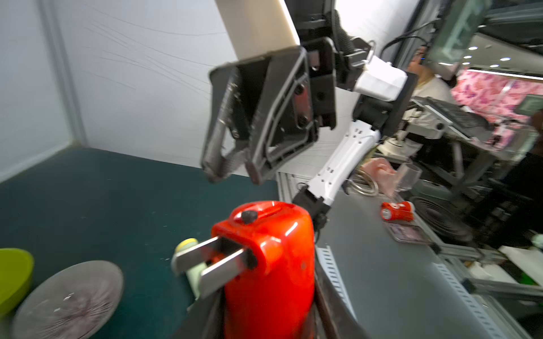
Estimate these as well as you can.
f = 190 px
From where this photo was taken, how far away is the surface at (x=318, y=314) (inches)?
Depth: 3 in.
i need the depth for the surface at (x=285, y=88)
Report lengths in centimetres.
Approximately 11 cm.
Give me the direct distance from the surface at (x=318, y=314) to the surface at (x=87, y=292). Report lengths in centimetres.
Around 42 cm, point to point.
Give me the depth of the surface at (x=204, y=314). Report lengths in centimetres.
Roughly 6 cm.
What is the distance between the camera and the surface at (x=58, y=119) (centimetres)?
About 61 cm.
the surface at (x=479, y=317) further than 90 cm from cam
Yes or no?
no
